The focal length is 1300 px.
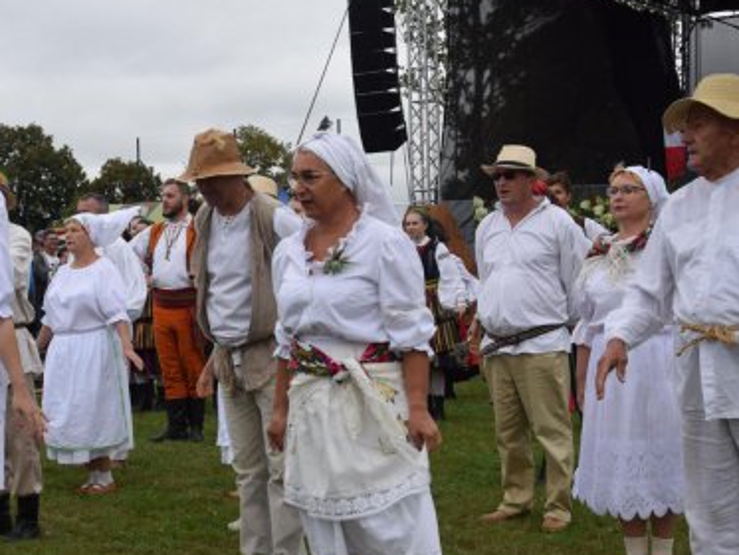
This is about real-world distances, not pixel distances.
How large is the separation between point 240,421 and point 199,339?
446 cm

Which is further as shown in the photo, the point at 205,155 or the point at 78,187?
the point at 78,187

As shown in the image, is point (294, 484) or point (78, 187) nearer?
point (294, 484)

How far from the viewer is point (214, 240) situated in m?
6.16

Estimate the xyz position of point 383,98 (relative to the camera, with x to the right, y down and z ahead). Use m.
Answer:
(0.21, -2.79, 20.49)

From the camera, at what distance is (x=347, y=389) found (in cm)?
466

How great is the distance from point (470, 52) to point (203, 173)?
631 inches

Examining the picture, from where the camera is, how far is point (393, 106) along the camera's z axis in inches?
810

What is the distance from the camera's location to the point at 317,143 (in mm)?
4788

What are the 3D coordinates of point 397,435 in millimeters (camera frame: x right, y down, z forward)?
(98, 559, 4607)

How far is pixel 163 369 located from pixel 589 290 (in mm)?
4977

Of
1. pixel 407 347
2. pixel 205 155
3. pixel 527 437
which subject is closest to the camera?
pixel 407 347

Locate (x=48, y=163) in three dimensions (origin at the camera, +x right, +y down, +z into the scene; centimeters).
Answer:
(-1338, -477, 5360)

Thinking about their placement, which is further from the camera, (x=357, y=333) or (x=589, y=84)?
(x=589, y=84)

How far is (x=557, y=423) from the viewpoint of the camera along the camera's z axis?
7.64 metres

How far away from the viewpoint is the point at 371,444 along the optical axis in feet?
15.1

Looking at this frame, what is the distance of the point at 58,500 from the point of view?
342 inches

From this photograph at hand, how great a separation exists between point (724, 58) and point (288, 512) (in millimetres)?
21837

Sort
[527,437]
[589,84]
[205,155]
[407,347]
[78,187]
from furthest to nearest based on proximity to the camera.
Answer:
[78,187]
[589,84]
[527,437]
[205,155]
[407,347]

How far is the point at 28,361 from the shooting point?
862 centimetres

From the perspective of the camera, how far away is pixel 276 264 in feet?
16.7

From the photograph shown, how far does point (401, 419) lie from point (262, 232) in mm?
1694

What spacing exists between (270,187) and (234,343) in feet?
7.92
